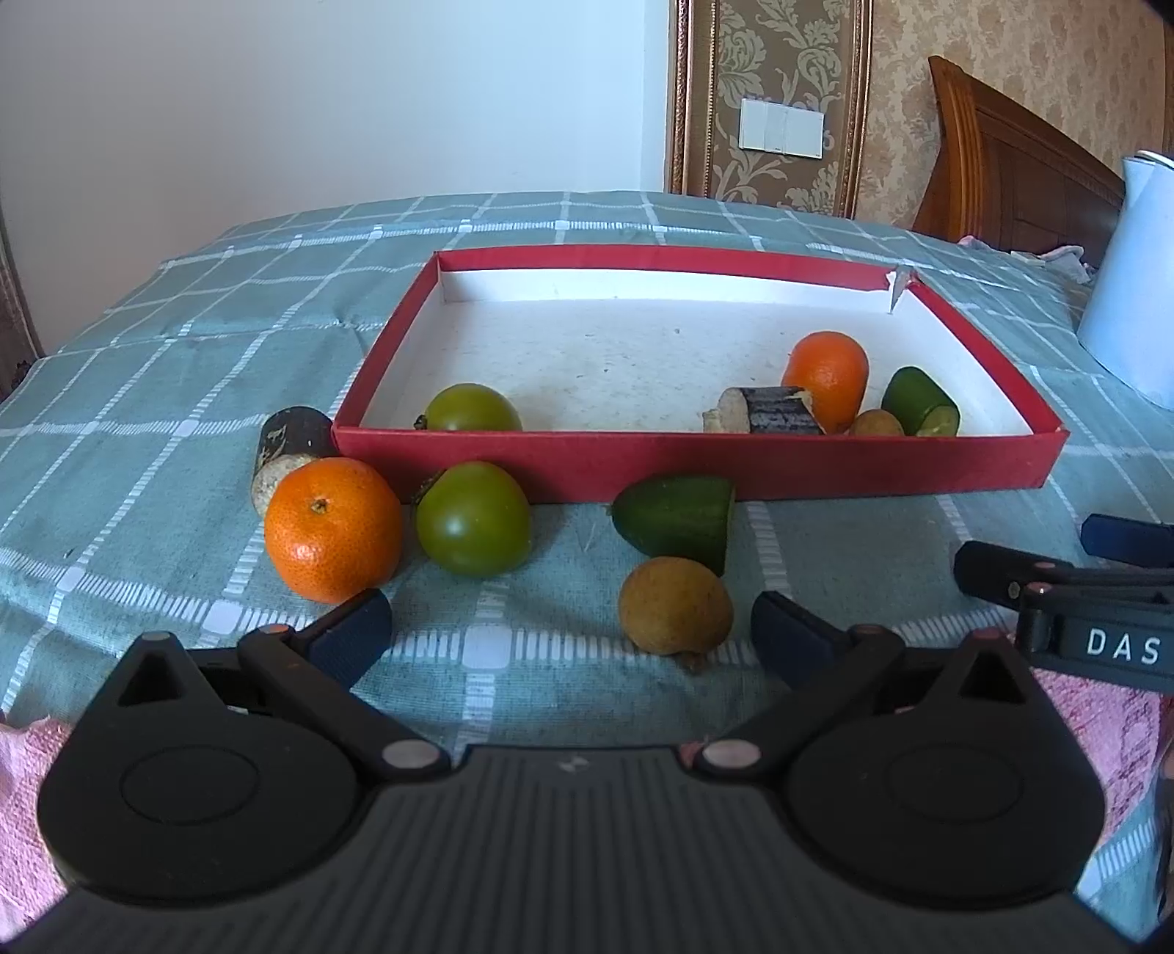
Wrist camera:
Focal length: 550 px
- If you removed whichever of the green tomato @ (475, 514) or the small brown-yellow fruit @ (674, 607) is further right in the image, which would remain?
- The green tomato
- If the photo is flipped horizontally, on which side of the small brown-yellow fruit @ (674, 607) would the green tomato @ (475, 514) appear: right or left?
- Right
